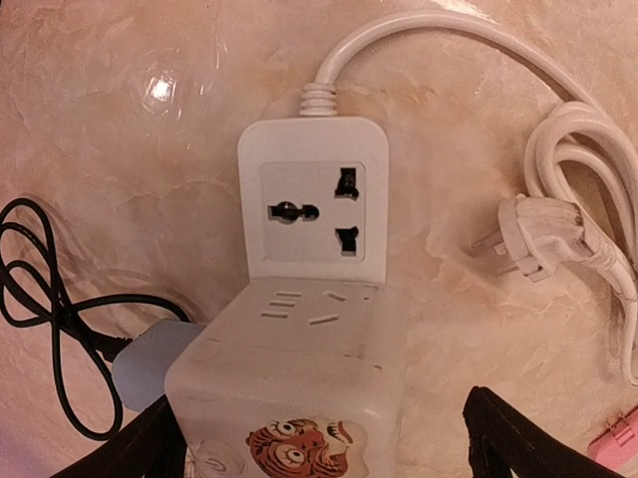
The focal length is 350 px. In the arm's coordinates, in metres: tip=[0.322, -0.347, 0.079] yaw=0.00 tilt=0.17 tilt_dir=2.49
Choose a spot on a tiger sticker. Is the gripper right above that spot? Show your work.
Tiger sticker: pixel (317, 447)
Where the gripper would land: (343, 298)
Offset right in the picture ≈ 0.002 m
Offset up in the picture ≈ 0.015 m (as if seen from straight overhead; perspective puts the point's pixel below the landing spot)
Picture right, in the arm's axes = (cos(yaw), sin(yaw)) = (cos(0.00), sin(0.00)) = (1.000, 0.000)
Picture up, in the arm's axes = (-sin(yaw), cos(yaw)) = (0.000, 1.000)
Move = offset right × picture right + offset up × picture up = 0.002 × (1.000, 0.000) + 0.015 × (0.000, 1.000) = (0.002, 0.015) m
New position = tip + move = (0.322, -0.347) + (0.002, 0.015) = (0.324, -0.332) m
Distance to move = √(0.002² + 0.015²) = 0.015 m
Lined up (within 0.02 m)? 0.015 < 0.02, so yes
